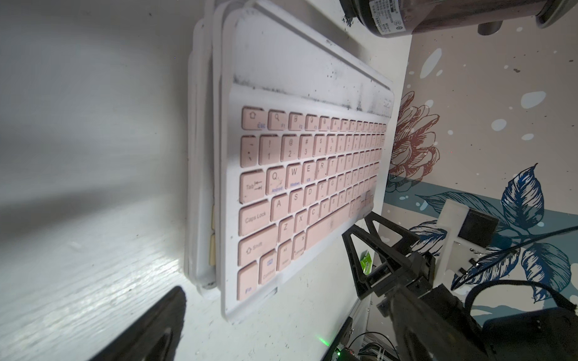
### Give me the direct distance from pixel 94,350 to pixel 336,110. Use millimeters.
About 213 mm.

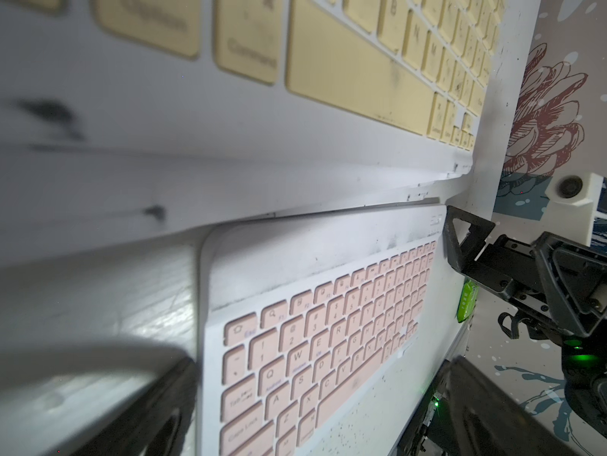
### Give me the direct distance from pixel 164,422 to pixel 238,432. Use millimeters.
About 56 mm.

